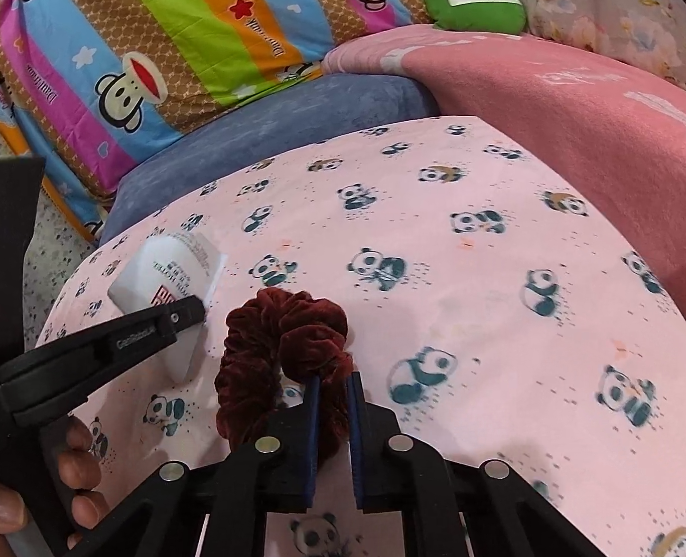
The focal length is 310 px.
The estimated depth of the spot at [357, 514] from the camera is 9.5 cm.
Looking at the spot at [396, 536] and the spot at [322, 471], what sits nearer the lens is the spot at [396, 536].
The camera depth at the spot at [318, 95] is 60.4 cm.
The segment joining the spot at [357, 514] and the spot at [190, 201] has a length of 37.1 cm.
Between the spot at [190, 201] and the spot at [481, 160], the one that lies farther from the camera is the spot at [190, 201].
Relative to the camera, the spot at [503, 458] sits at a depth of 9.4 cm.
Taking depth into account, the spot at [322, 471] and the spot at [318, 95] are 69.5 cm apart.
